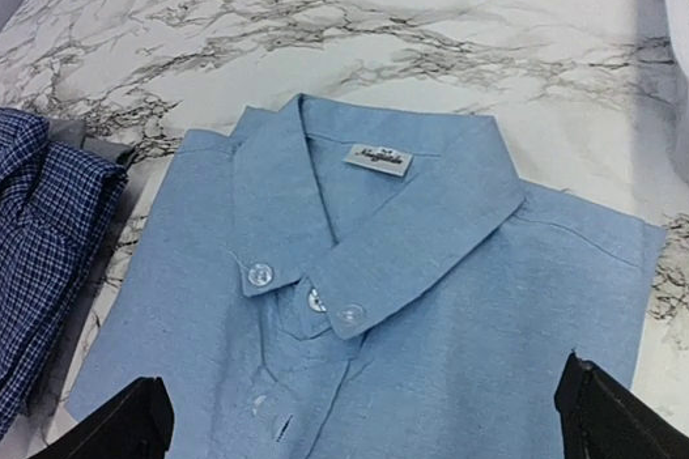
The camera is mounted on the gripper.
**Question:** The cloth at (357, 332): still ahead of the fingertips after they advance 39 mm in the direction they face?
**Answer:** yes

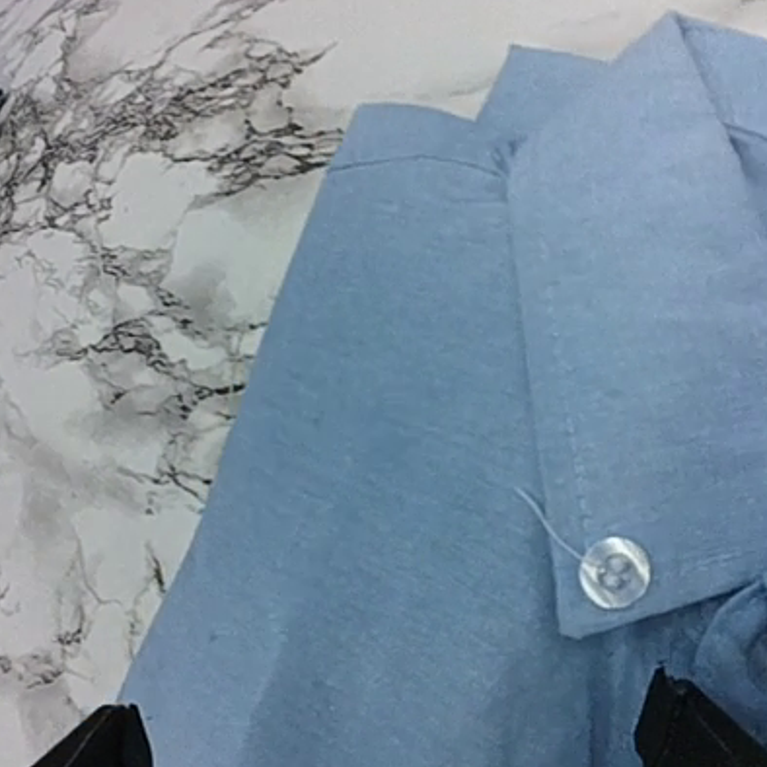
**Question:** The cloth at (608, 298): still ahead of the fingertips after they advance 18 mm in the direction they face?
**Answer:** yes

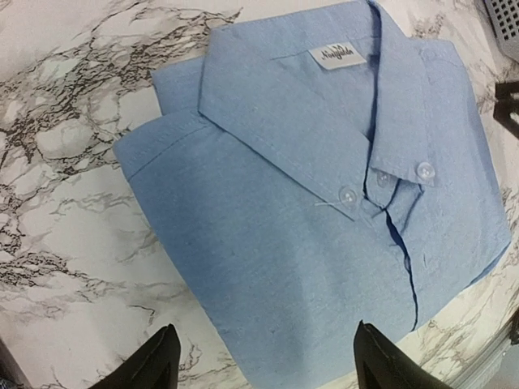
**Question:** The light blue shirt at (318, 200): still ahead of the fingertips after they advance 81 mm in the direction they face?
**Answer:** no

